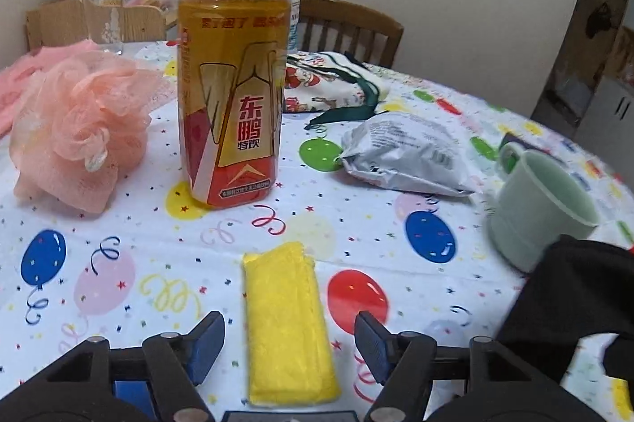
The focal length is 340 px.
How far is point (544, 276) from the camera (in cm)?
11.3
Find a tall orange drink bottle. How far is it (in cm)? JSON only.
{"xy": [232, 88], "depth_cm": 16.2}
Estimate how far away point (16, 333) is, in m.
0.14
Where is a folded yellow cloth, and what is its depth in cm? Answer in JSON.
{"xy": [288, 324], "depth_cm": 15.2}
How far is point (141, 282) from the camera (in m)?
0.18
